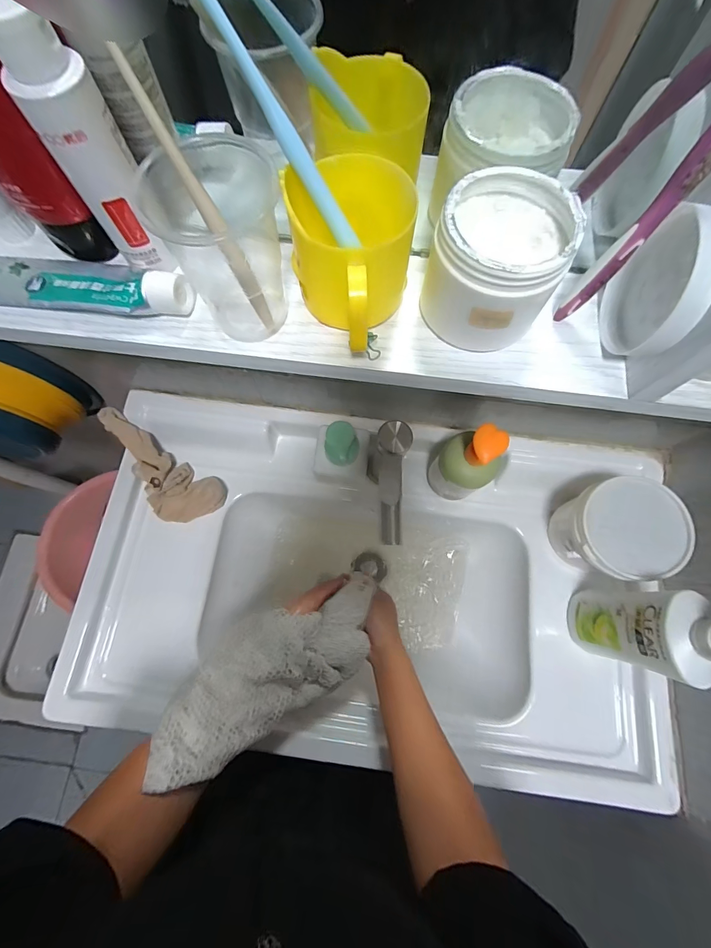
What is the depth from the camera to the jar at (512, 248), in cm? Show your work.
Edge pixels: (532, 170), (464, 351)
True size parallel to the image plane ≈ 12.0 cm
Size in pixels = √((532 − 464)² + (351 − 170)²) = 193 px
Focal length ≈ 380 px
Depth = focal length × true size / size in pixels = 380 × 12.0 / 193 = 23.6 cm
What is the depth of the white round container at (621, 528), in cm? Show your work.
Edge pixels: (547, 528), (694, 528)
True size parallel to the image plane ≈ 20.0 cm
Size in pixels = 694 − 547 = 147 px
Depth = focal length × true size / size in pixels = 380 × 20.0 / 147 = 51.7 cm
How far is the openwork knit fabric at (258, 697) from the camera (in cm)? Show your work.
Edge pixels: (148, 758), (374, 592)
True size parallel to the image plane ≈ 29.7 cm
Size in pixels = √((374 − 148)² + (758 − 592)²) = 280 px
Depth = focal length × true size / size in pixels = 380 × 29.7 / 280 = 40.3 cm
